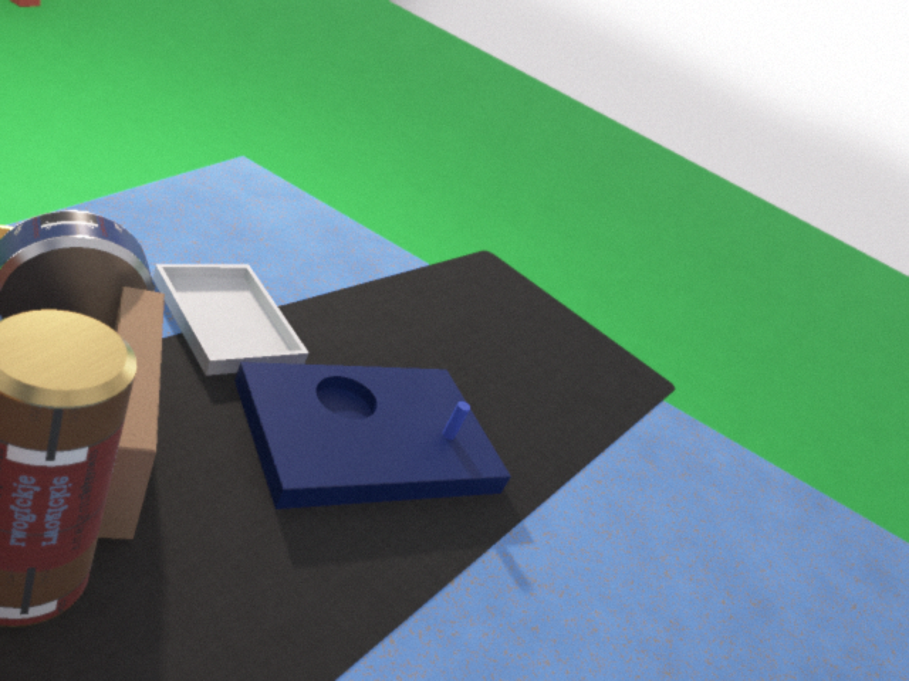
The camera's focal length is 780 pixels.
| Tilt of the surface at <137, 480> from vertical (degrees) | 0 |
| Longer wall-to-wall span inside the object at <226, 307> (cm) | 10.1 |
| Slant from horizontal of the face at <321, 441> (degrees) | 0 |
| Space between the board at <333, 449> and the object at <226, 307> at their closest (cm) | 0.8 |
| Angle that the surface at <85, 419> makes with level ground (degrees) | 90 |
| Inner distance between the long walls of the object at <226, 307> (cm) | 6.5 |
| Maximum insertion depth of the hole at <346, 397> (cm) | 1.0 |
